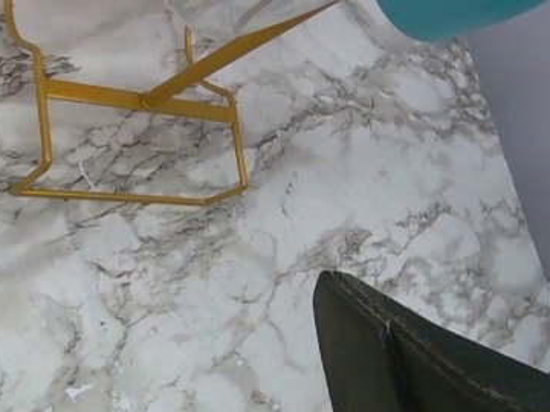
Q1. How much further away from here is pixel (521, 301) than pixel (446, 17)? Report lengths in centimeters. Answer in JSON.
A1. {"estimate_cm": 42.9}

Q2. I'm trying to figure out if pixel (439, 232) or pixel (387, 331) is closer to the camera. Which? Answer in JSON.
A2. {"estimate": "pixel (387, 331)"}

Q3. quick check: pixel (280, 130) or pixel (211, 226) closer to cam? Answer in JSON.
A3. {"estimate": "pixel (211, 226)"}

